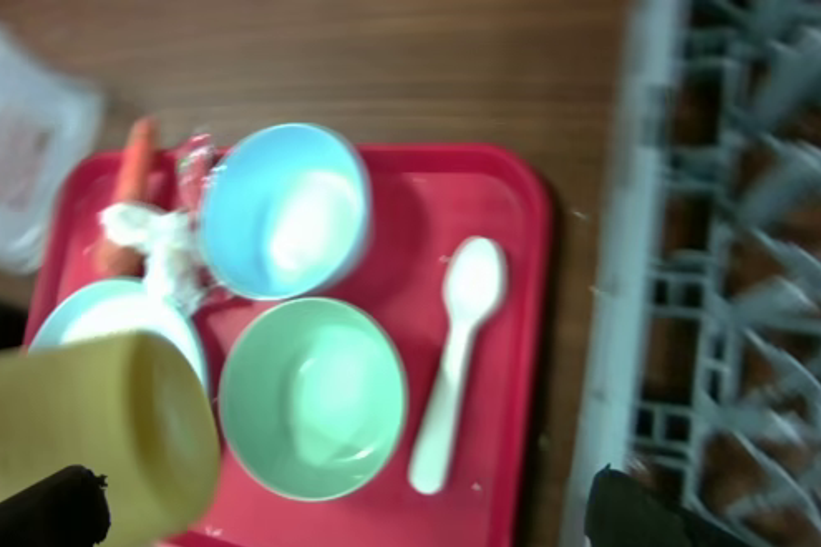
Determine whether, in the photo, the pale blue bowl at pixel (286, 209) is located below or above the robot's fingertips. above
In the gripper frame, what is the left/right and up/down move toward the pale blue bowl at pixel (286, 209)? left by 1.7 in, down by 1.3 in
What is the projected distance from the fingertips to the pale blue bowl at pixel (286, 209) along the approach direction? 12.2 in
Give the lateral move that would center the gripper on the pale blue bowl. left by 1.7 in
